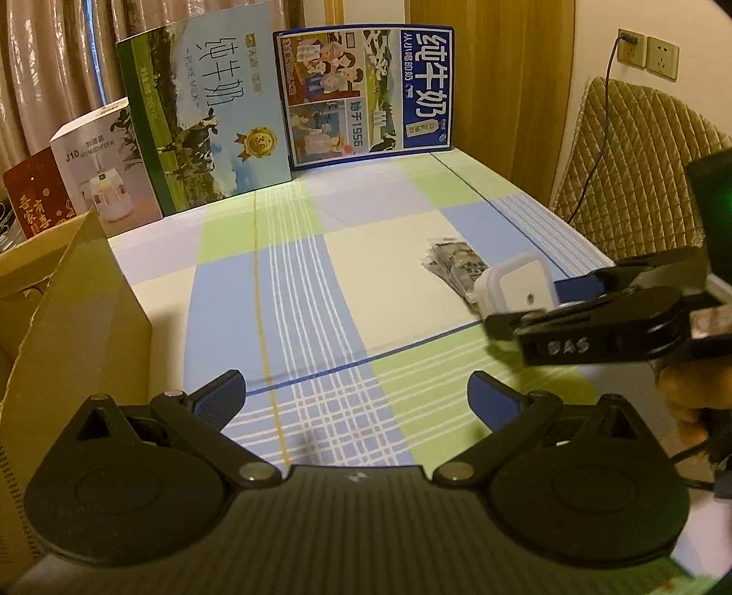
Question: What is the distance between the camera and the spot at pixel (521,54) (cm)? Leave out the unit.
Answer: 57.5

Question: Distance of the spot at pixel (231,119) from the lens (cm)? Leave out the unit.
Answer: 39.4

Question: Need depth of the spot at pixel (283,192) from the camera. Report lengths in cm. Leave out the unit.
Answer: 46.5

Question: Which has the larger depth value, the spot at pixel (305,82) or the spot at pixel (152,265)?
Answer: spot at pixel (305,82)

Question: Please report the distance between the lens and the spot at pixel (640,173). Report lengths in cm. Leave out the unit.
Answer: 52.5

